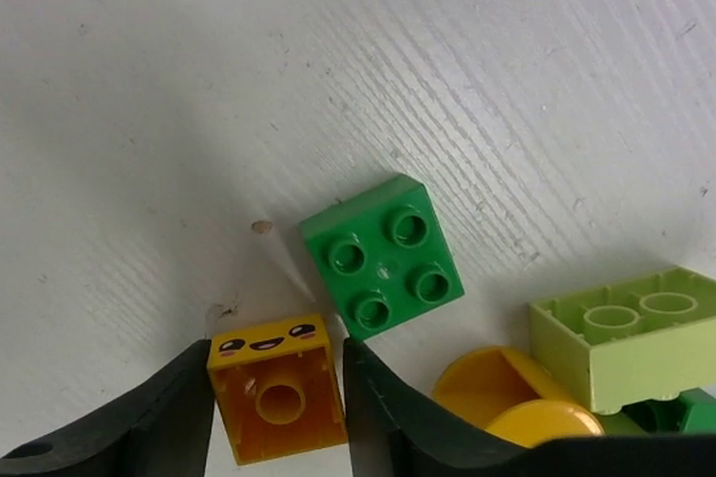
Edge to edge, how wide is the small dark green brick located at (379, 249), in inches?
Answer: ~1.2in
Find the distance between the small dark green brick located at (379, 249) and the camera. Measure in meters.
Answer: ~0.125m
